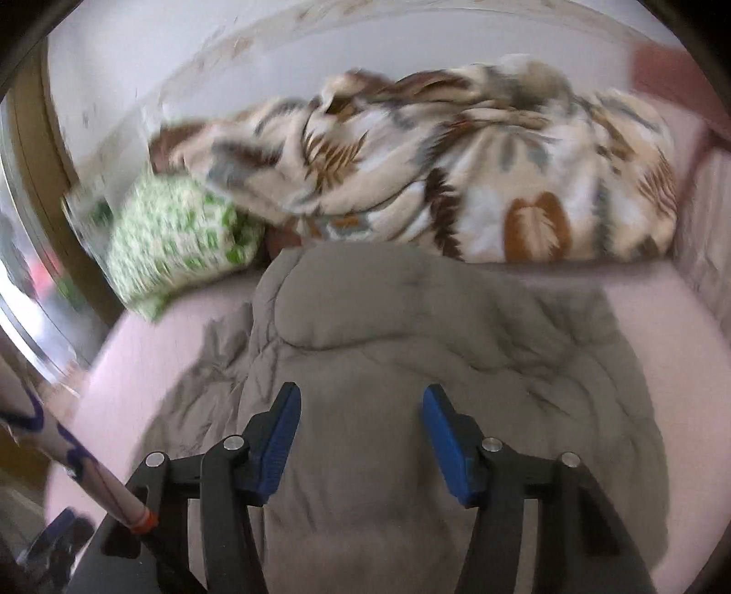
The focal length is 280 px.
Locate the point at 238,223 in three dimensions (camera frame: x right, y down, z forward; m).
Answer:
(-0.193, -0.146, 0.395)

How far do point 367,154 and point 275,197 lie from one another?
0.161 metres

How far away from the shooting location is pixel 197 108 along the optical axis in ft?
1.704

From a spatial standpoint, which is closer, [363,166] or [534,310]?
[534,310]

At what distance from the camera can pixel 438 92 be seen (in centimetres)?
34.7

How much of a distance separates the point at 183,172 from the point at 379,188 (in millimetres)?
383

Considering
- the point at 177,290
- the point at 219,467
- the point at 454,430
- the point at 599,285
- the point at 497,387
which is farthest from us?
the point at 177,290

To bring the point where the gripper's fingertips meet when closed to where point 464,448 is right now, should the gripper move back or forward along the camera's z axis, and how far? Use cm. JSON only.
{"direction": "back", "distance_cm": 5.7}

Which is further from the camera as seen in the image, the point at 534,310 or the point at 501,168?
the point at 501,168

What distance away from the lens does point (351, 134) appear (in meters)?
0.401

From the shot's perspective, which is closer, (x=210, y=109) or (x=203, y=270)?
(x=203, y=270)

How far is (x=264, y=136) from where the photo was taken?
0.426 meters

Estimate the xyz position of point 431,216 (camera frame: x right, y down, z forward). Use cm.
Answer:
(10.1, -14.3, 38.0)

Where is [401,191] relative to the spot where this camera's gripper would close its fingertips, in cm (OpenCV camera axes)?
(5.8, -21.9, 25.2)

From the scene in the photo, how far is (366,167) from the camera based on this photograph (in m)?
0.394

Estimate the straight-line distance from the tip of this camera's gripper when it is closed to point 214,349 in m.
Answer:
0.239

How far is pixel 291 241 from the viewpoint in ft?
1.553

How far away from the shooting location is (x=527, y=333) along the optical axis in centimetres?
19.2

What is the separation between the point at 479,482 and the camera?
0.061 metres

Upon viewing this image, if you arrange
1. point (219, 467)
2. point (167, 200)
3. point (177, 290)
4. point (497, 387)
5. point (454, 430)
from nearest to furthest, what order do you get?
point (219, 467), point (454, 430), point (497, 387), point (167, 200), point (177, 290)

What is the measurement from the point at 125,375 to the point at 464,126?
0.783 metres

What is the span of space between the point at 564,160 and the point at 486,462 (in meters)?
0.458

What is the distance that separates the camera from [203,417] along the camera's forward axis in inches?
8.93

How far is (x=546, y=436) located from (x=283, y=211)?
0.417 metres

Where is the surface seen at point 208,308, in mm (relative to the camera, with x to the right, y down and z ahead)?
(-306, -15, 506)

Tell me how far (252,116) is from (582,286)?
70.7 centimetres

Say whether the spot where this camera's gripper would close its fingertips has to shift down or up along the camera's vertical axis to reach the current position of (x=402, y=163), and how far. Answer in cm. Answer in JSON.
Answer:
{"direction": "up", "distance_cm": 26.0}
